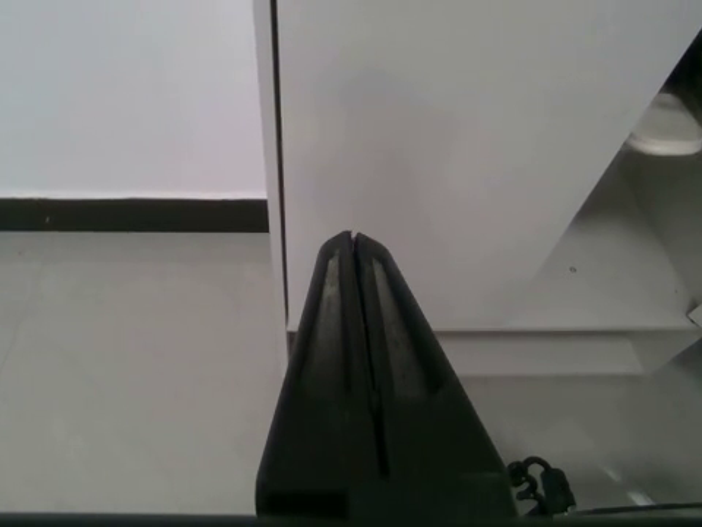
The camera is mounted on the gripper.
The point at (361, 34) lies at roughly 24.6 cm from the camera.
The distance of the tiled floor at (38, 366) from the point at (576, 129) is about 61.0 cm.
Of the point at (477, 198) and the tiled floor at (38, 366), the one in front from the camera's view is the point at (477, 198).
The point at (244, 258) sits 65.8 cm from the camera.
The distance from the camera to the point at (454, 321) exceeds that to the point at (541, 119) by 17.5 cm.
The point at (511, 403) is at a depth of 59.0 cm.
